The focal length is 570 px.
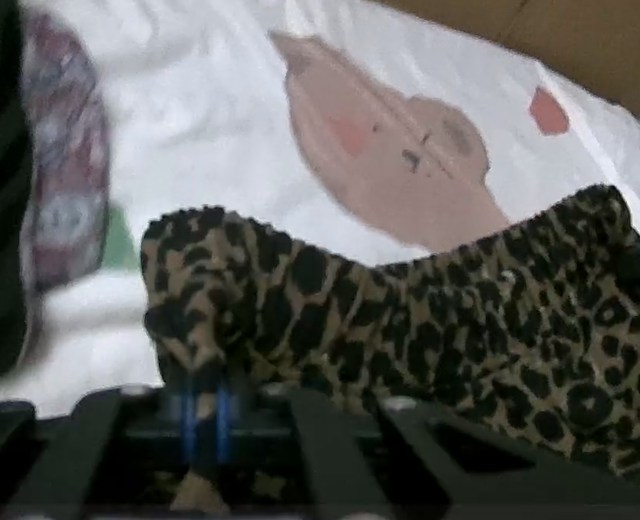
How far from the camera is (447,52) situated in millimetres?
494

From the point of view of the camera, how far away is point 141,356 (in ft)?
0.790

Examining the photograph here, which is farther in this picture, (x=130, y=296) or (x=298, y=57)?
(x=298, y=57)

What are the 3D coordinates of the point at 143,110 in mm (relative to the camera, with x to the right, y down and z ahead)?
(-101, -86, 312)

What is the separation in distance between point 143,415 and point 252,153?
25.3 cm

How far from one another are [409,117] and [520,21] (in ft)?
0.923

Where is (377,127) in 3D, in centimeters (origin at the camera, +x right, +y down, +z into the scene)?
(4.3, -9.2, 39.8)

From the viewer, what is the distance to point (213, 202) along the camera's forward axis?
11.90 inches

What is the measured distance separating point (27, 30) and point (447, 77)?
34.2cm

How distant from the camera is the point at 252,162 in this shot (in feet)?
1.086

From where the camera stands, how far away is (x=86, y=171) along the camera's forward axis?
0.266 m

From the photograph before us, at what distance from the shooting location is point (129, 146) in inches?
11.59

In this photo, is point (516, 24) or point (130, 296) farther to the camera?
point (516, 24)

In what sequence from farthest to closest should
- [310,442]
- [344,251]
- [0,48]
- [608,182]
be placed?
[608,182], [344,251], [0,48], [310,442]

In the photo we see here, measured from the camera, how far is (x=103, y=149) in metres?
0.276

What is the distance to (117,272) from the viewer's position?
0.836 feet

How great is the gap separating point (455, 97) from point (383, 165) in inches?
5.14

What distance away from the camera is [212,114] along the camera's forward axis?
1.097 ft

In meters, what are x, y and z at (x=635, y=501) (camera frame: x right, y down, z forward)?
(0.044, 0.032, 0.064)

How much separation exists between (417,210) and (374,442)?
0.966ft

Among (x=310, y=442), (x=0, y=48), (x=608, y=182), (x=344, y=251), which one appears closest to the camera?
(x=310, y=442)

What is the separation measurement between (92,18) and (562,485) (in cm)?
36.3

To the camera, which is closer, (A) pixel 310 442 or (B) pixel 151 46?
(A) pixel 310 442
